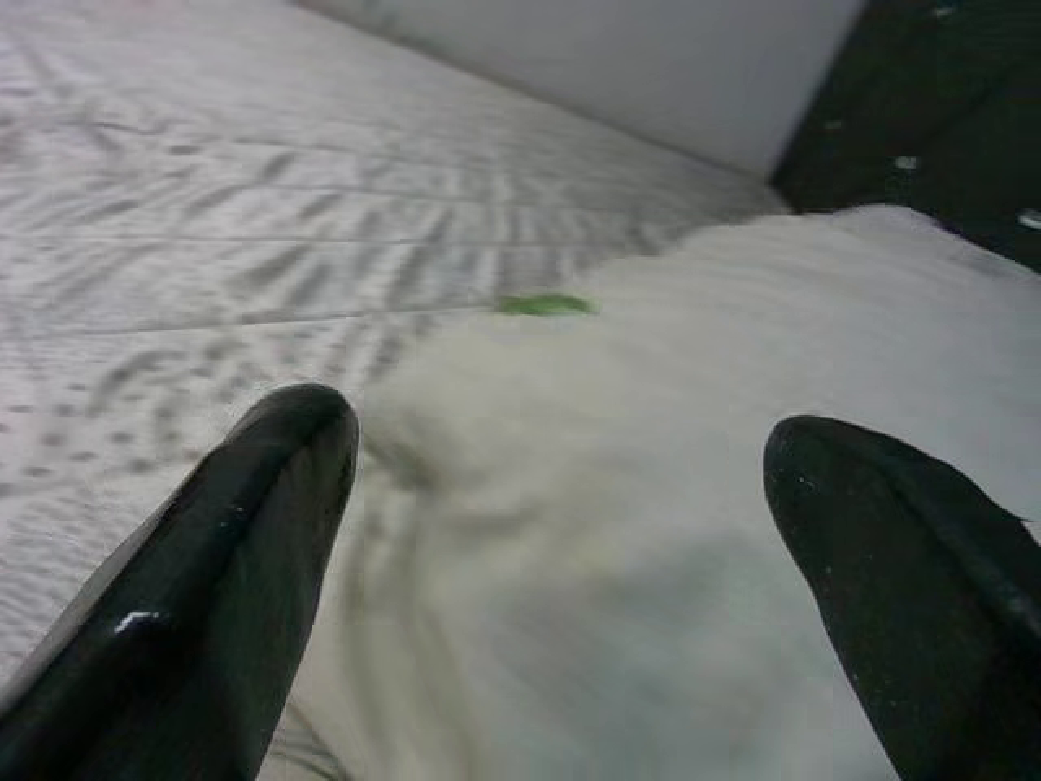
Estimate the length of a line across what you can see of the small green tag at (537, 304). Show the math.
True size ≈ 3.9 cm
Endpoints: (495, 308), (589, 301)
Size in the image = √((589 - 495)² + (308 - 301)²) = 94 px
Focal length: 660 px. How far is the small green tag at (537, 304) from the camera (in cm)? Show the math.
Depth = focal length × true size / size in the image = 660 × 3.9 / 94 = 27.4 cm
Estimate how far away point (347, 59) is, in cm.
101.0
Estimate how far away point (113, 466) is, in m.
0.28
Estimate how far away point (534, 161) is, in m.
0.90
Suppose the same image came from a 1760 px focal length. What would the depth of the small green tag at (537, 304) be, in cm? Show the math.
Depth = focal length × true size / size in the image = 1760 × 3.9 / 94 = 73.0 cm
